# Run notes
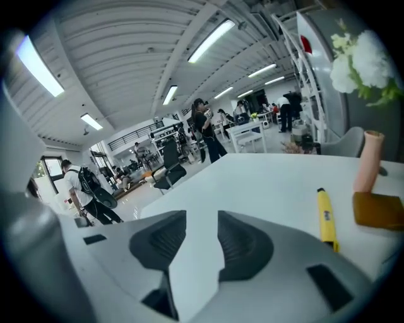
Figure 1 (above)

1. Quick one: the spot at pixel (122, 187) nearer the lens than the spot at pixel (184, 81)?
no
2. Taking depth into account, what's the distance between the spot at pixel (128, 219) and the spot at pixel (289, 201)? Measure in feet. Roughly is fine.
9
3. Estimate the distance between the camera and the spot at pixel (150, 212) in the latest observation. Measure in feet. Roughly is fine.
1
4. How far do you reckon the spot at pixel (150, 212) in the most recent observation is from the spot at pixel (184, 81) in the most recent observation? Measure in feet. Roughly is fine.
13
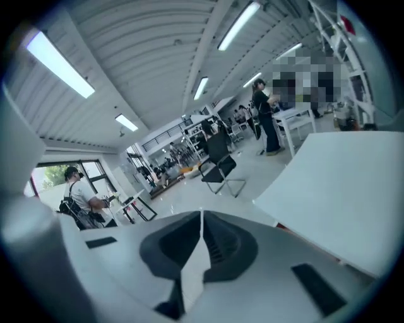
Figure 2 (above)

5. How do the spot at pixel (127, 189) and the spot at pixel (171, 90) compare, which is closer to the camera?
spot at pixel (171, 90)
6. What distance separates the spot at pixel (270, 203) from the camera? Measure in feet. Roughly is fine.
1
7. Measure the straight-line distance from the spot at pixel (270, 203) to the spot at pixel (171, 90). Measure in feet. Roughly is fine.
12
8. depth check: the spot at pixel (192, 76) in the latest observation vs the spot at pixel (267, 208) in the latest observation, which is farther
spot at pixel (192, 76) in the latest observation
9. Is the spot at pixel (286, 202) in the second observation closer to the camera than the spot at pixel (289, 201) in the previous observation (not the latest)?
no
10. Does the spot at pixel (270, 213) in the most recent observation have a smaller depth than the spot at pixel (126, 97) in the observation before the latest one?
yes
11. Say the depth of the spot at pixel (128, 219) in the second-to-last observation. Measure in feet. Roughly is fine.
5
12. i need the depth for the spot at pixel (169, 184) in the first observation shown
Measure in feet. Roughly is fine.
5
